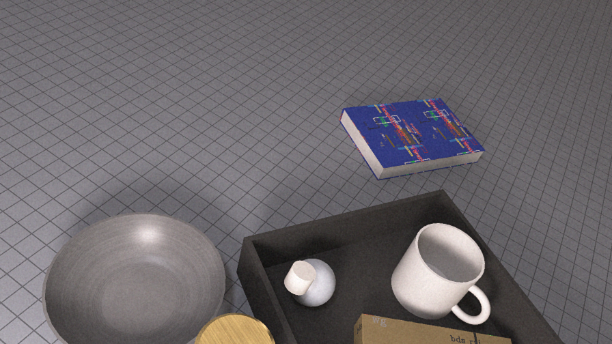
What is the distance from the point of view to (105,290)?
55.4 centimetres

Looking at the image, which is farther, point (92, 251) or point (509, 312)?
point (509, 312)

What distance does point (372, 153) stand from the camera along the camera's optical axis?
0.79 metres

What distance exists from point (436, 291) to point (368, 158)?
0.28 m

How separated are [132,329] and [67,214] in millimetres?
184

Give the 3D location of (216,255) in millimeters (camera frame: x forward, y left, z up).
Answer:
(566, 104, -97)

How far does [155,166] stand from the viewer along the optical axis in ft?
2.30

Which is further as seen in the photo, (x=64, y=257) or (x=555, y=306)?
(x=555, y=306)

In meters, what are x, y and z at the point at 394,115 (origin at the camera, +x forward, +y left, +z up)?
(0.863, -0.157, 0.101)

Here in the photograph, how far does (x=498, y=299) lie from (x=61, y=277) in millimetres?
520

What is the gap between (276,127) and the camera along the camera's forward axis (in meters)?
0.82

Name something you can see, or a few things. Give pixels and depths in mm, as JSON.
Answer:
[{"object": "cap", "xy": [300, 278], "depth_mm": 528}, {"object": "mug", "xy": [449, 263], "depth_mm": 657}, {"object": "book", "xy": [409, 137], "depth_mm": 828}, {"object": "bowl", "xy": [134, 282], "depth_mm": 567}]

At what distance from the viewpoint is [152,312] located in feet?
1.80

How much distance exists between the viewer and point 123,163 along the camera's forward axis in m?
0.69

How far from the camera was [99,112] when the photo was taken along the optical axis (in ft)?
2.46

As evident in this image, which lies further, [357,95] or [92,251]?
[357,95]

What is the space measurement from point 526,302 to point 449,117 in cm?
40.3

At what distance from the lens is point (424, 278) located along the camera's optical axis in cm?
57.8
